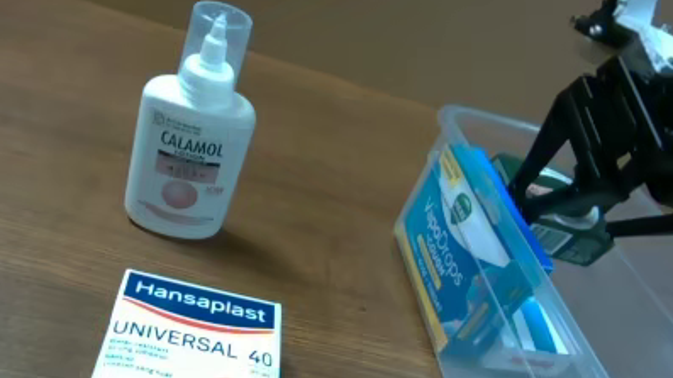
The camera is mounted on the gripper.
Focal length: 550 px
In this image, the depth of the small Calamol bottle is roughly 28.7 cm.
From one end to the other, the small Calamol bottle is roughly 13.8 cm.
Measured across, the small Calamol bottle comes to 6.2 cm.
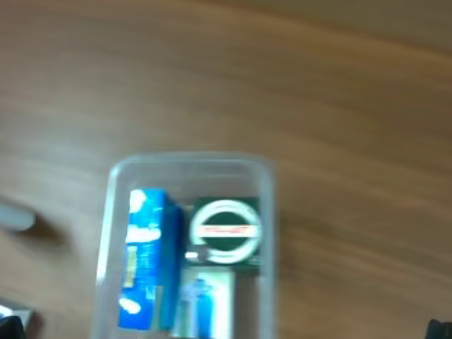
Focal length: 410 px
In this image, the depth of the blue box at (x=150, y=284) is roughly 32.2 cm.
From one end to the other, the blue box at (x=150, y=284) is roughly 11.1 cm.
